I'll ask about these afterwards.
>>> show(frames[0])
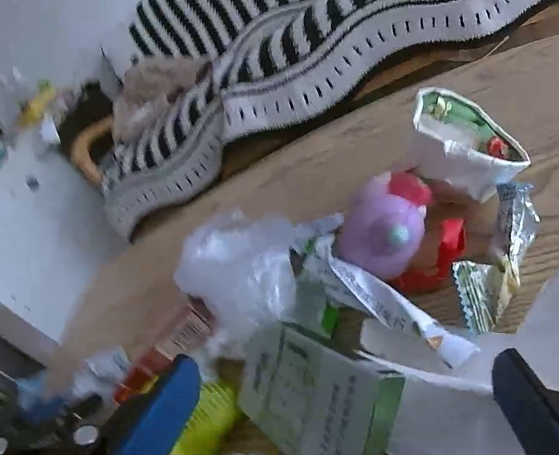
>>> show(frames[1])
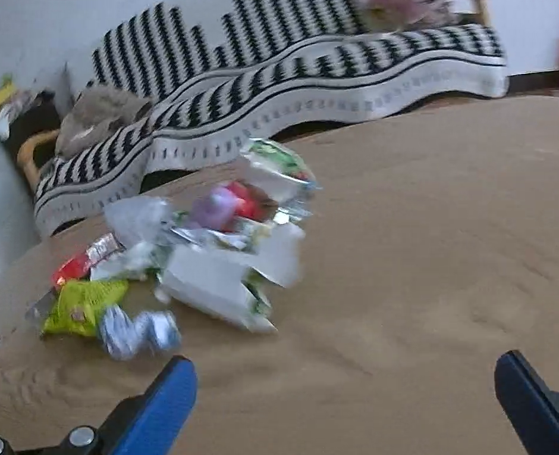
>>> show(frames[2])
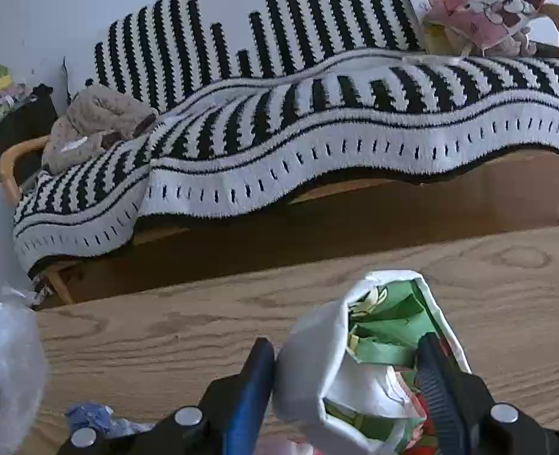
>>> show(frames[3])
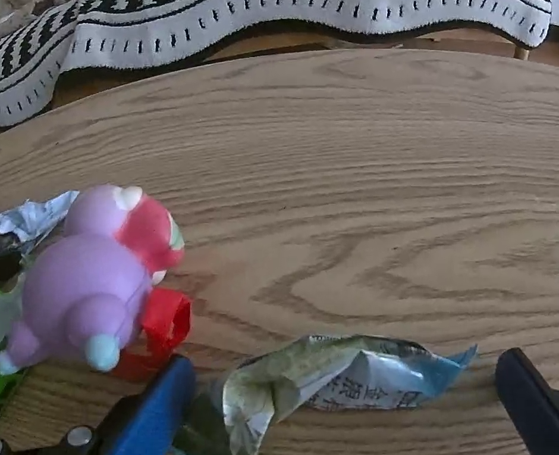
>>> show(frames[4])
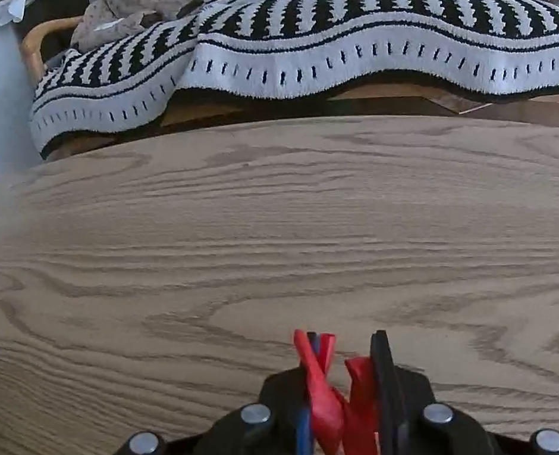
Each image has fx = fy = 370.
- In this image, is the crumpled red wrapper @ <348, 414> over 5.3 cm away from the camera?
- Yep.
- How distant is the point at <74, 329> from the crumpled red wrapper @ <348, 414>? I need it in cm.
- 17.4 cm.
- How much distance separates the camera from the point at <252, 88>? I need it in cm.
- 71.9 cm.
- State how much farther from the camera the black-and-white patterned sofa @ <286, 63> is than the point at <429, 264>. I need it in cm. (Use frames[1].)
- 80.4 cm.
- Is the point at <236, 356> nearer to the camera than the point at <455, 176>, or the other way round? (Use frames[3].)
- The point at <236, 356>.
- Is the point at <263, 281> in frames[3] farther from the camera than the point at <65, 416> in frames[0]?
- Nope.
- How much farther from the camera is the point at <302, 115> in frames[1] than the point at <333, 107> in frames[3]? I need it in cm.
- 77.6 cm.
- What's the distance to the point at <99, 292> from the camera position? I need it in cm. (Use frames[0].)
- 56.7 cm.
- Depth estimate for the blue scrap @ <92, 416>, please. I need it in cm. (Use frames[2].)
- 20.6 cm.
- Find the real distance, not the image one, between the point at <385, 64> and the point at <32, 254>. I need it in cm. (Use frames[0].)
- 142.3 cm.
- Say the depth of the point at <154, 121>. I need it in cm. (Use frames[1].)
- 106.4 cm.
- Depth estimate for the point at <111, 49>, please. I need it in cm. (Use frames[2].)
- 120.6 cm.
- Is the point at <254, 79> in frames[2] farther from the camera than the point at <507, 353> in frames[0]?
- Yep.
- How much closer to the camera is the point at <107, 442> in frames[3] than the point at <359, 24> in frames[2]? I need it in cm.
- 101.1 cm.
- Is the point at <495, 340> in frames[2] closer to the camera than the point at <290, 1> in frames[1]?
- Yep.
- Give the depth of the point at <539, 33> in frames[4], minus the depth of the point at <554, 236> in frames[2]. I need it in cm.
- 28.5 cm.
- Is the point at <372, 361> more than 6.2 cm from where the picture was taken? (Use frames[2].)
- Yep.
